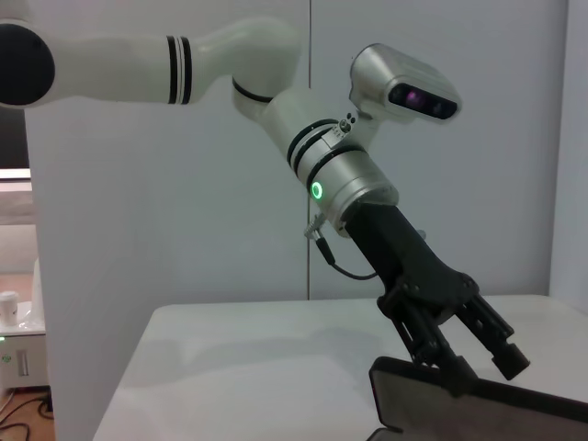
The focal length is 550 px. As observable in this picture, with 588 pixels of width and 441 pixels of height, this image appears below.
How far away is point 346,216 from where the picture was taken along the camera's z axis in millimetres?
456

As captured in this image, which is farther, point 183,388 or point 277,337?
point 277,337

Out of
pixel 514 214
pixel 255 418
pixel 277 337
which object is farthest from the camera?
pixel 514 214

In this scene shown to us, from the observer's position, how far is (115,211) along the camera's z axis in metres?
0.770

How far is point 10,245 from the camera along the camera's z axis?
410.9 cm

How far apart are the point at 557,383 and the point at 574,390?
0.017 metres

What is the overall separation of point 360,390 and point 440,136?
404 millimetres

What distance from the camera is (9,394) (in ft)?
6.852

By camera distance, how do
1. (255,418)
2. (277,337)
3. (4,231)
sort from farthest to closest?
(4,231) → (277,337) → (255,418)

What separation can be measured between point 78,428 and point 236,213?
1.342 feet

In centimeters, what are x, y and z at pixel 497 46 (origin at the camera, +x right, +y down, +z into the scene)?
(27.4, -24.5, 78.1)

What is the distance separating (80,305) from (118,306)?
53 mm

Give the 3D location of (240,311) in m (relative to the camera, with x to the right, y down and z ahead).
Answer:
(-0.083, 0.123, 0.766)

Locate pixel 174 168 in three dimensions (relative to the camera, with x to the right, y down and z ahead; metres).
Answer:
(-0.173, -0.074, 0.763)

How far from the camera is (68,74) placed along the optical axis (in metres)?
0.415

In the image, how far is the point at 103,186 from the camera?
0.761 meters

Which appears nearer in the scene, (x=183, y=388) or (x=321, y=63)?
(x=183, y=388)

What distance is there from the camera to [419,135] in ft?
2.605

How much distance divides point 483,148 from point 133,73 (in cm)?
54.2

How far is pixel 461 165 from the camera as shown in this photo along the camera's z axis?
811 millimetres

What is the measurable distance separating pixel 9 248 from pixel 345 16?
12.968 feet

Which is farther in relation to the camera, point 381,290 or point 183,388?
point 381,290

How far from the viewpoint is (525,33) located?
0.782 meters
